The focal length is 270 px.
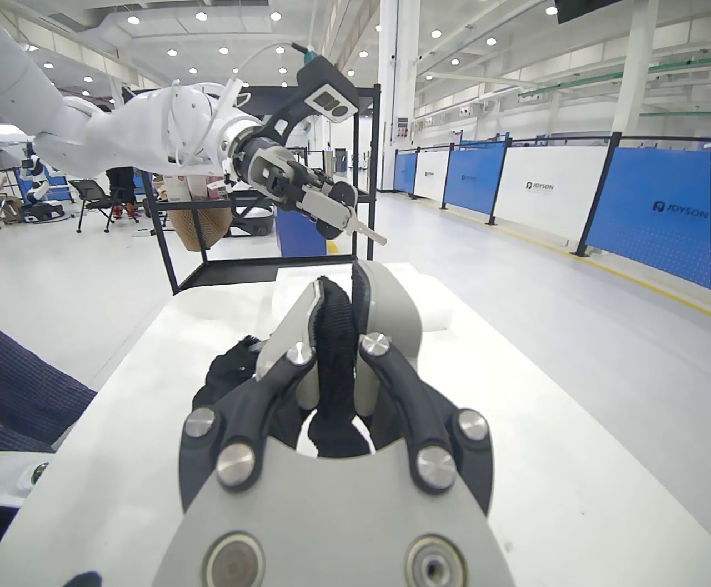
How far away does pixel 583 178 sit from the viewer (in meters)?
2.556

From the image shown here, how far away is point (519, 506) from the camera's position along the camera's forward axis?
0.717 feet

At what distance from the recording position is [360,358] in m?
0.089

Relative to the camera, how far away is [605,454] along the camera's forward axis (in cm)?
25.1

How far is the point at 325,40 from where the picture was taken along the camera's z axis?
495.3 cm

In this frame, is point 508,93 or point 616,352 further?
point 508,93

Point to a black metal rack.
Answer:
[265,268]

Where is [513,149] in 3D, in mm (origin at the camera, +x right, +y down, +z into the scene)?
(2276, -1815, 3350)

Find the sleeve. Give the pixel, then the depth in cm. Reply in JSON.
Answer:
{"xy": [336, 327], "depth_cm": 11.0}

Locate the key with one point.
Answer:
(368, 230)

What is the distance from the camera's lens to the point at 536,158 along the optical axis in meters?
3.052

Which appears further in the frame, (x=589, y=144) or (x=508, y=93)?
(x=508, y=93)

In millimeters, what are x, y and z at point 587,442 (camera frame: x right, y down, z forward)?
(268, 167, 265)

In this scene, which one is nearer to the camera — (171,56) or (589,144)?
(589,144)

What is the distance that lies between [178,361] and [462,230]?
381.7 cm

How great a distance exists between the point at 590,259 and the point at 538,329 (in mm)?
1829

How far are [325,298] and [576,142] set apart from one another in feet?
13.454

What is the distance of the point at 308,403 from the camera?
0.092 m

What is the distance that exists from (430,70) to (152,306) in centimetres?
673.1

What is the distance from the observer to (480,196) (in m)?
3.917
